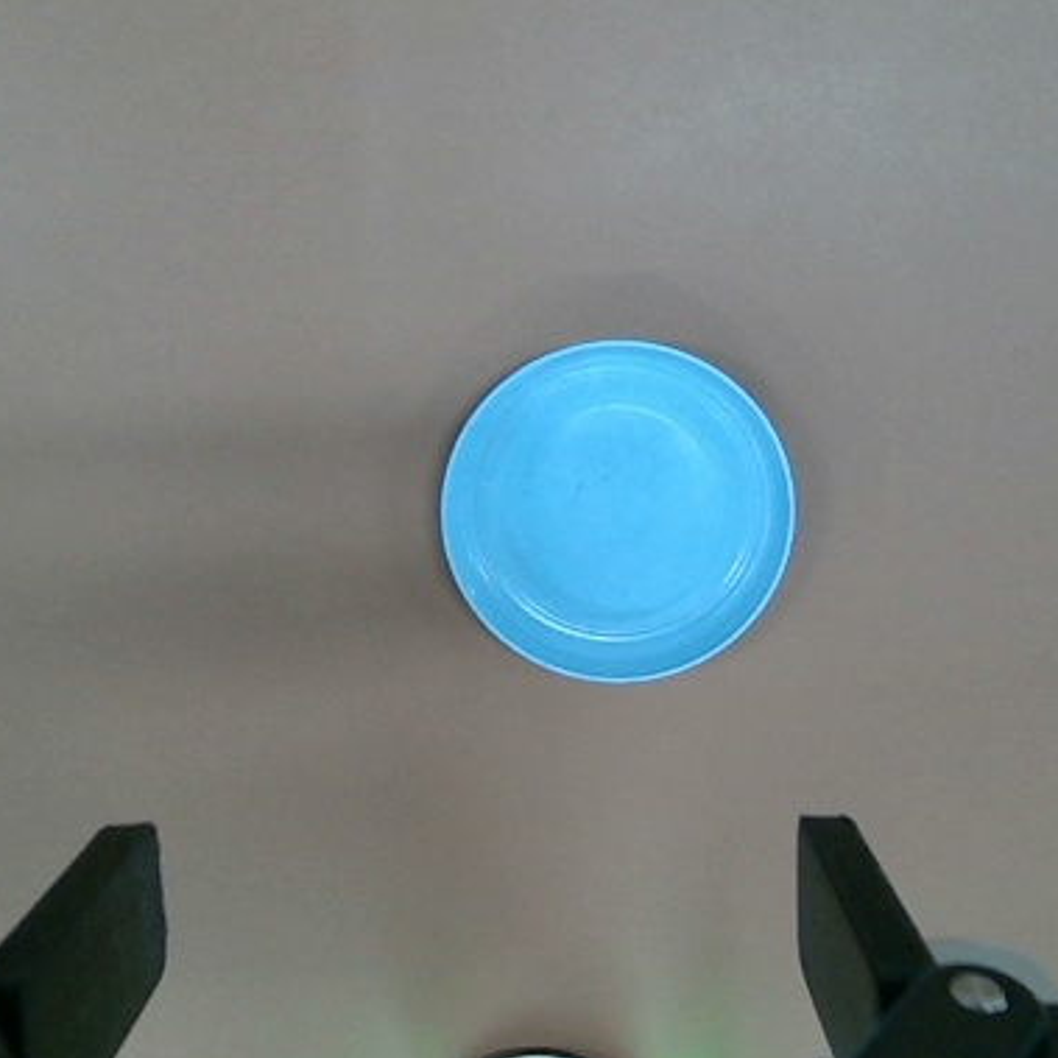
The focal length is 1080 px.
The blue plate near (618, 509) is at a depth of 62.0 centimeters.
The blue plate near (618, 509) measures 19.7 centimeters across.
